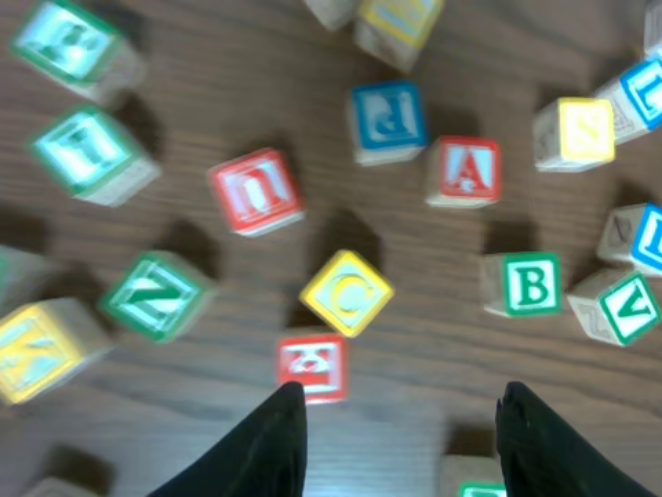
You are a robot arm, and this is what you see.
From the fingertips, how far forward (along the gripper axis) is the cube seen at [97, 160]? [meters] 0.111 m.
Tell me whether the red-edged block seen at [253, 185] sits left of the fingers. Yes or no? Yes
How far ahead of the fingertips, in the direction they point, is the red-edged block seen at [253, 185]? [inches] Approx. 4.6 in.
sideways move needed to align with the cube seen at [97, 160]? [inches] Probably 4.9 in left.
